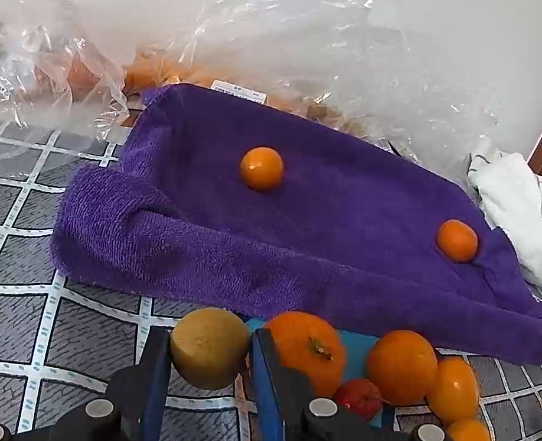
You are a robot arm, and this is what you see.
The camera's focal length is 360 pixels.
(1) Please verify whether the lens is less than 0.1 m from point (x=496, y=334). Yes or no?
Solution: no
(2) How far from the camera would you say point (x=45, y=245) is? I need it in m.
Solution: 0.153 m
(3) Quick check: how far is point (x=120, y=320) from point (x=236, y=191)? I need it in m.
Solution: 0.132 m
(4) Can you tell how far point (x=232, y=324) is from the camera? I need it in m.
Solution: 0.114 m
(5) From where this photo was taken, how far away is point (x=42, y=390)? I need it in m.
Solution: 0.101 m
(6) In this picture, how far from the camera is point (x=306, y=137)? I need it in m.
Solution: 0.339 m
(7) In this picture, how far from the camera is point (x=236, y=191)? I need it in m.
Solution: 0.253 m
